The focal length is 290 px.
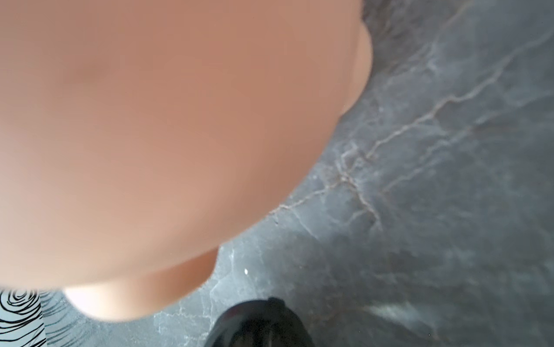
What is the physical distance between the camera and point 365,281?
85 millimetres

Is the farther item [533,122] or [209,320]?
[209,320]

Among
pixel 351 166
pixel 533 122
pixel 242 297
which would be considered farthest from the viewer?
pixel 242 297

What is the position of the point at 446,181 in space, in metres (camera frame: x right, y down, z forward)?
(0.038, 0.002, 0.070)

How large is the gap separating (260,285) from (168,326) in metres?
0.090

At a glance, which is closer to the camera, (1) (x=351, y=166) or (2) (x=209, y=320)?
(1) (x=351, y=166)

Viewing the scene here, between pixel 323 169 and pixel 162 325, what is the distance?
145 mm

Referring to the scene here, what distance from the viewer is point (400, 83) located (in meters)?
0.073

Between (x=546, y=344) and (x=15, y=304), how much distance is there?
0.681m

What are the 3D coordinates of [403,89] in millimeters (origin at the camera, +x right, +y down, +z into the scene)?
(30, -19, 73)

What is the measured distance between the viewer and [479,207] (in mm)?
66

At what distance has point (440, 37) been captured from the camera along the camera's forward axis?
67mm

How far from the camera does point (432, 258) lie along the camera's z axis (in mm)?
73

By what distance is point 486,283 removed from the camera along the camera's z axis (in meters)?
0.067

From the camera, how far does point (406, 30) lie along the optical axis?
71 mm

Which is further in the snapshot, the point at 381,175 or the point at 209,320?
the point at 209,320

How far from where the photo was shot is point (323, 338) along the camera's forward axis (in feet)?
0.317

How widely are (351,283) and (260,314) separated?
0.029 meters

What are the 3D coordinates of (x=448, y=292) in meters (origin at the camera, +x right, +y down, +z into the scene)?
(0.040, 0.026, 0.072)

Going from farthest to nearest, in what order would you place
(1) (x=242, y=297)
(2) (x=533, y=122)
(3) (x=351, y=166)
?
(1) (x=242, y=297) > (3) (x=351, y=166) > (2) (x=533, y=122)

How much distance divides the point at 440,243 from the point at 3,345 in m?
0.697

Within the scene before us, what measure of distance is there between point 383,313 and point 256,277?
0.048m

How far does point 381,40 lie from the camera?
7.5cm
